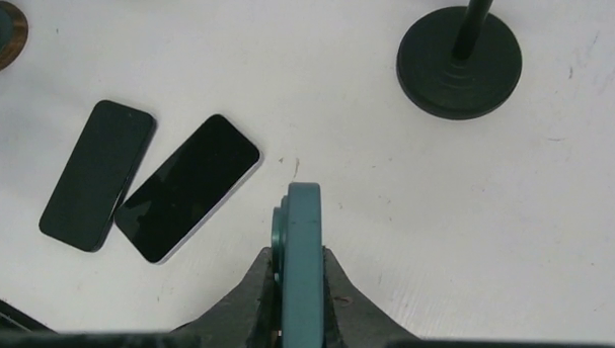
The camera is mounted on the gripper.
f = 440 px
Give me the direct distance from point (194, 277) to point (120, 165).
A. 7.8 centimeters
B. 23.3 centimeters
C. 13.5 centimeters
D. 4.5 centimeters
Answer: C.
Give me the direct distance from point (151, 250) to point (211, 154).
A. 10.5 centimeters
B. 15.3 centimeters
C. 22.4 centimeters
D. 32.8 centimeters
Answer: A.
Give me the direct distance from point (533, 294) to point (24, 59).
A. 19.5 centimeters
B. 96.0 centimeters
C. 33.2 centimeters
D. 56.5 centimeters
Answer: D.
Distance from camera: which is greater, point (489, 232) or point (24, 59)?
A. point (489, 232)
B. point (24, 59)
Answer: B.
